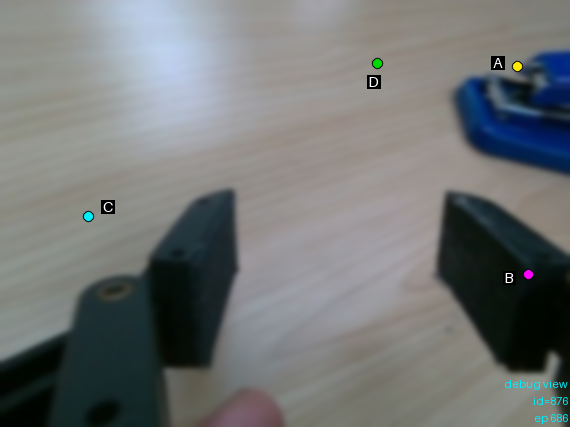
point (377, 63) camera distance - 21.0 centimetres
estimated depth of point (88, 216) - 12.5 centimetres
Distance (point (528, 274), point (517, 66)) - 23.1 centimetres
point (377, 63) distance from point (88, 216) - 16.4 centimetres
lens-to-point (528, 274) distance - 6.5 centimetres
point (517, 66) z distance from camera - 24.1 centimetres
